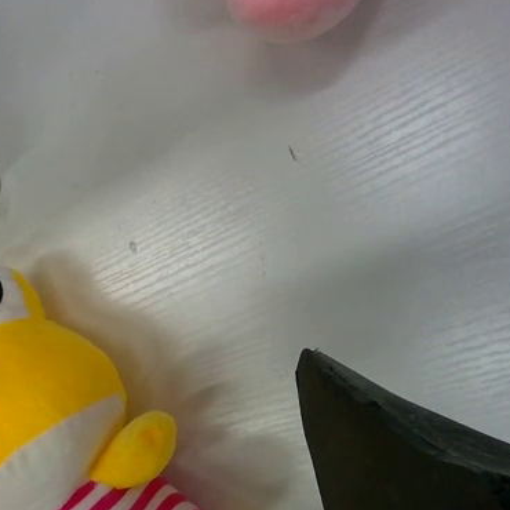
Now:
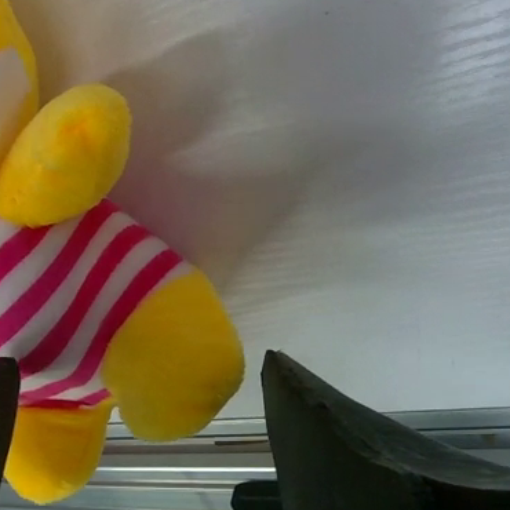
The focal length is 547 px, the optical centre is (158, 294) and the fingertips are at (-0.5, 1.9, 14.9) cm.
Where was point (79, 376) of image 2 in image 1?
out of view
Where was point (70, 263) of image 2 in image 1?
out of view
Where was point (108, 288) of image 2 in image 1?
out of view
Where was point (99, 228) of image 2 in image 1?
[156, 492]
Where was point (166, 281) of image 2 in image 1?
out of view
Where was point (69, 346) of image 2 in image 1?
out of view
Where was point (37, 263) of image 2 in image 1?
out of view
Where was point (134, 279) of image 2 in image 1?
out of view
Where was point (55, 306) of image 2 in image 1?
out of view
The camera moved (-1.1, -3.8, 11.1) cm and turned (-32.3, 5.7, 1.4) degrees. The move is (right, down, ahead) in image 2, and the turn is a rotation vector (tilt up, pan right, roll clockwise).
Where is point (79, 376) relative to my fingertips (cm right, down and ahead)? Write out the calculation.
In image 1: out of view, so can't triangulate
Estimated depth ≈ 15.5 cm
Right of the camera = (x − centre x) × depth / focal length = (79 − 158) × 15.5 / 547 = -2.2 cm
Down from the camera = (y − centre y) × depth / focal length = (376 − 294) × 15.5 / 547 = 2.3 cm
From the fingertips = (right, down, depth) − fingertips = (-2.2, 2.3, 15.5) − (-0.5, 1.9, 14.9) = (-1.7, 0.4, 0.6) cm
Between the fingers? yes
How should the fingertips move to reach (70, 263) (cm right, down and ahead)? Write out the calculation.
In image 1: out of view, so can't triangulate
Estimated depth ≈ 14.8 cm
Right of the camera = (x − centre x) × depth / focal length = (70 − 158) × 14.8 / 547 = -2.4 cm
Down from the camera = (y − centre y) × depth / focal length = (263 − 294) × 14.8 / 547 = -0.8 cm
From the fingertips = (right, down, depth) − fingertips = (-2.4, -0.8, 14.8) − (-0.5, 1.9, 14.9) = (-1.9, -2.7, -0.1) cm
Between the fingers? no
